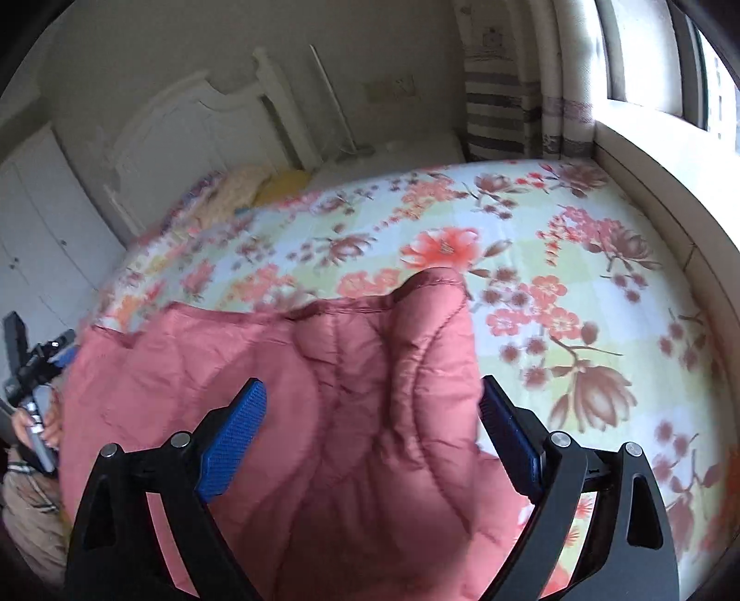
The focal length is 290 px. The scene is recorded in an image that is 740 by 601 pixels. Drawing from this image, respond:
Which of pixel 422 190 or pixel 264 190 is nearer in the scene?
pixel 422 190

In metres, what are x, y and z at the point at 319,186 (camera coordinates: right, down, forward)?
(-0.168, -0.383, 0.850)

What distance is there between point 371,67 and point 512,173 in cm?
79.9

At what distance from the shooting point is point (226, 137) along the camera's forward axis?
0.957m

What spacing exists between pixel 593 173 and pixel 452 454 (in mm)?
383

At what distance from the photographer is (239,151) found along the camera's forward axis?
100.8 centimetres

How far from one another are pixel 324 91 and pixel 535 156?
0.784m

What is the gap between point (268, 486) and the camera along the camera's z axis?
140 millimetres

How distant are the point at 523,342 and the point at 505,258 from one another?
0.275ft

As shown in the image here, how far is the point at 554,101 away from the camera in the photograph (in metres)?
0.254

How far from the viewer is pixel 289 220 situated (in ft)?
1.304

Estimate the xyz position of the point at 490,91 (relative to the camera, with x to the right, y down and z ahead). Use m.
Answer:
(0.293, -0.531, 0.514)

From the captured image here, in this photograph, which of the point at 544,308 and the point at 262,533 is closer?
the point at 262,533

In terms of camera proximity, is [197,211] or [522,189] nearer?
[522,189]

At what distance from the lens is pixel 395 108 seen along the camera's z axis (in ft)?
2.789

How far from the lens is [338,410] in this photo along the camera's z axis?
16.8 cm

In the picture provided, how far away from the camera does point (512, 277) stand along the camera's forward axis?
0.209 metres

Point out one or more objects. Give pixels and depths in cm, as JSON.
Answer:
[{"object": "coat", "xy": [347, 393], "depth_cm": 17.3}]
